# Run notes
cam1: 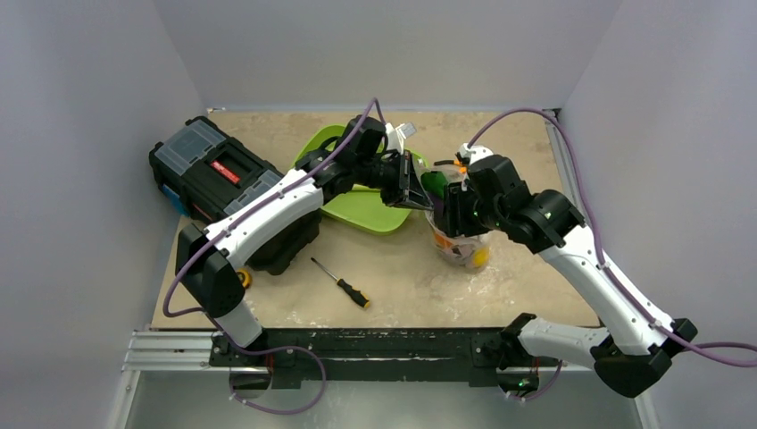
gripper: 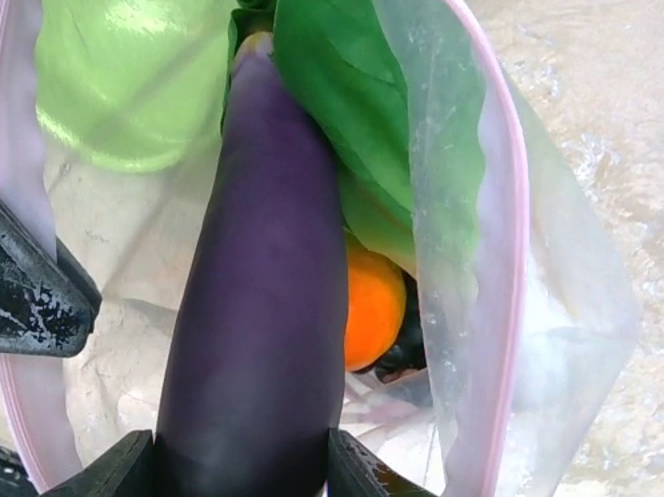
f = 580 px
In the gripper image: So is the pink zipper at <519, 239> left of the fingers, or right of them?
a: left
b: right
b
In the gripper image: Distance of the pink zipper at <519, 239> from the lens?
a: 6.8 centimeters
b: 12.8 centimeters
b
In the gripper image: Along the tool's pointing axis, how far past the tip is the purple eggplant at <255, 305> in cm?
1.7 centimeters
